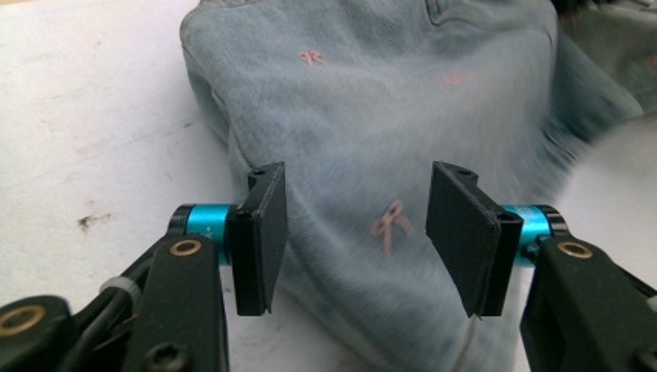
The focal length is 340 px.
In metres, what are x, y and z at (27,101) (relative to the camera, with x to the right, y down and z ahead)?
(-0.179, -0.050, 0.198)

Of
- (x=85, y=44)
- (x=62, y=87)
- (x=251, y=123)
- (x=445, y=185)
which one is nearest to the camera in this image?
(x=445, y=185)

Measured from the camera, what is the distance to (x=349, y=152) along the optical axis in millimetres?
173

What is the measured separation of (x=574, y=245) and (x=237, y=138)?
0.436ft

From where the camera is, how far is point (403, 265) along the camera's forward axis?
0.461ft

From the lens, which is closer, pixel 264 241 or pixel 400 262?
pixel 264 241

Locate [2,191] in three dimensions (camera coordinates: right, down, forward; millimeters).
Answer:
(-153, 3, 157)

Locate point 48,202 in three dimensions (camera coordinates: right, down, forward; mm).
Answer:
(-131, 8, 156)

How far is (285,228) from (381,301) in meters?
0.04

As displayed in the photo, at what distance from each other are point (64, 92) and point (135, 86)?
40 millimetres

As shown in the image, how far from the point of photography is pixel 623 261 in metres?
0.17

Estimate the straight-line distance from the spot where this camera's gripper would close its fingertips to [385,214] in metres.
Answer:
0.04

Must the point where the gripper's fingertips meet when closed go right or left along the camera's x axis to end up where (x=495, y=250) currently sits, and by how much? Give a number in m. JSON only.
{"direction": "right", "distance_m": 0.028}

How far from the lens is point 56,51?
23.3cm

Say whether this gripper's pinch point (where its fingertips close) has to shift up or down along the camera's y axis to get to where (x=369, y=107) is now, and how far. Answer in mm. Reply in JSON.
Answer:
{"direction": "up", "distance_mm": 54}

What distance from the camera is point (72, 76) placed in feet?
0.71

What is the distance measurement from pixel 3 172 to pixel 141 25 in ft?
0.53

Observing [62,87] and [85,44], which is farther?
[85,44]

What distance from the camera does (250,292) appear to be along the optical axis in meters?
0.08

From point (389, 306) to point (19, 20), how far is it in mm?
333

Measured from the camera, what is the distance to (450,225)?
0.10 m

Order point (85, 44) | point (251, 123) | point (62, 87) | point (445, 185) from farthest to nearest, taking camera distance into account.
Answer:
point (85, 44), point (62, 87), point (251, 123), point (445, 185)

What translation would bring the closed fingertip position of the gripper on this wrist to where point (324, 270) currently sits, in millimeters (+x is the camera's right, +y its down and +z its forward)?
(-11, 22, 3)

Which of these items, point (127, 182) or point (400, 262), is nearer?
point (400, 262)

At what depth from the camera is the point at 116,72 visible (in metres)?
0.23

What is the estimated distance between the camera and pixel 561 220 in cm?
8.0
